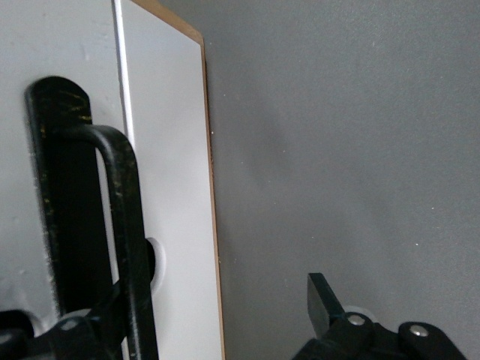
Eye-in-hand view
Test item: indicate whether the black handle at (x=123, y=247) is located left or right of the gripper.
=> left
